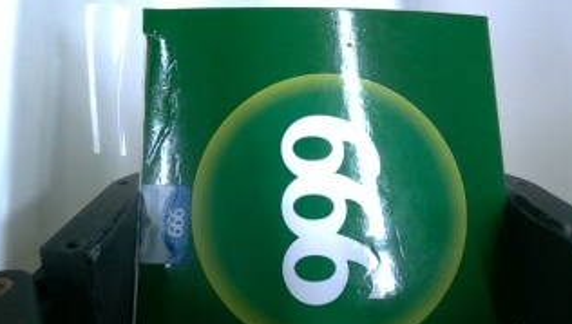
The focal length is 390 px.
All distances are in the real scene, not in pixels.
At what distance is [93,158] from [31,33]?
2.86 inches

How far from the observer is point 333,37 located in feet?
0.286

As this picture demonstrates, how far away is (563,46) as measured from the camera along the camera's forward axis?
25.3 centimetres

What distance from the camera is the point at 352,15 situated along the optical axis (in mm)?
88

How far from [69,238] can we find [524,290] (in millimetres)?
88

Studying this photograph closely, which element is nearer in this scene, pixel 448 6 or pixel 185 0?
pixel 185 0

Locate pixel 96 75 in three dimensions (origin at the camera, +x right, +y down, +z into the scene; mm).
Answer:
(-99, -45, 205)

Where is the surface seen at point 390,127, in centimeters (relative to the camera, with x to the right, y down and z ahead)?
(2.2, -0.7, 8.5)

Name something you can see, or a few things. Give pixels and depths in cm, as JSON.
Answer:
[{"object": "green box", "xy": [319, 216], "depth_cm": 8.2}]

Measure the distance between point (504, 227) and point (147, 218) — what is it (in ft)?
0.247

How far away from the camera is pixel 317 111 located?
85 mm

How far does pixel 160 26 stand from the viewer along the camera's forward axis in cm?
8.6

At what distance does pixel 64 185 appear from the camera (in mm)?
197

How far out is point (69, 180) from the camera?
19.7 cm

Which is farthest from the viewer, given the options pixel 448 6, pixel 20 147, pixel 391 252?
pixel 448 6

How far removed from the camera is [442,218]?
8.3 cm

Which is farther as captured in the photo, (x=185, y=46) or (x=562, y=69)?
(x=562, y=69)
